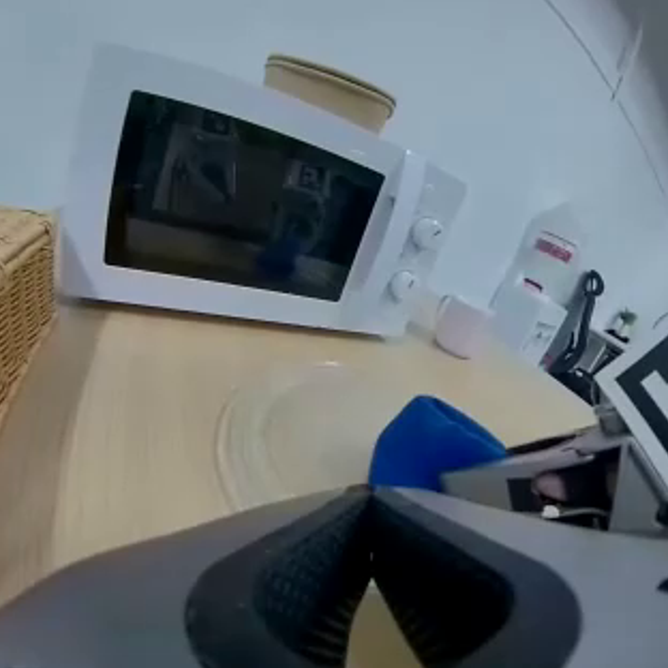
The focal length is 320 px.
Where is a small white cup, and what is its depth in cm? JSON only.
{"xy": [461, 322], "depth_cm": 54.7}
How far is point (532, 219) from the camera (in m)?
1.553
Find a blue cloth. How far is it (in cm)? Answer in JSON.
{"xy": [427, 442], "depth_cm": 20.8}
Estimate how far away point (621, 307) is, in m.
2.640
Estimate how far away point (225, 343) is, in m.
0.335
